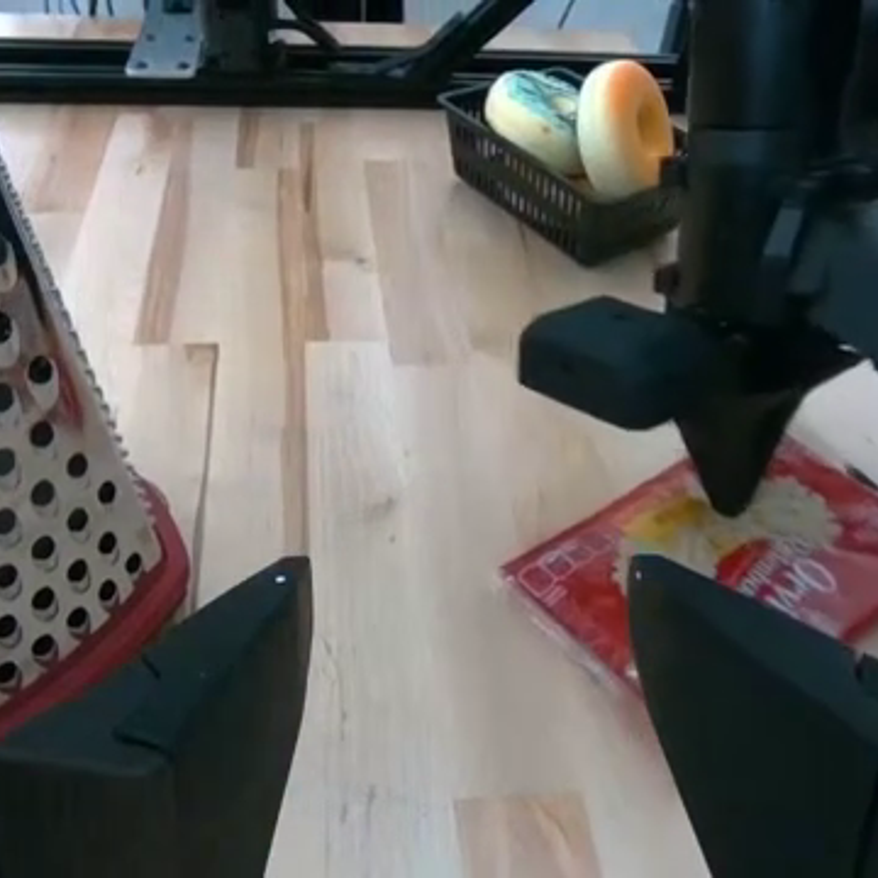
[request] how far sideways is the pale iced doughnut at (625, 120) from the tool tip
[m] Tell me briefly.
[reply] Roughly 0.112 m to the right.
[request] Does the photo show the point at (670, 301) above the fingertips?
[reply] Yes.
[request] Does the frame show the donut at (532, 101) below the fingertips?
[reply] No.
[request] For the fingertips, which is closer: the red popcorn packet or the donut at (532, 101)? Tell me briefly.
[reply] Looks like the red popcorn packet.
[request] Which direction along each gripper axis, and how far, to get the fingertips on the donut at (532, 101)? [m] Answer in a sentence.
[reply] Move 0.065 m to the right, 0.088 m up and 0.406 m forward.
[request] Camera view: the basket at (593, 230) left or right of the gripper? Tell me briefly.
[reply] Easy: right.
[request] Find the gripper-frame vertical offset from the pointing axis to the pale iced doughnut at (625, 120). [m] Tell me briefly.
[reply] A correction of 0.076 m up.
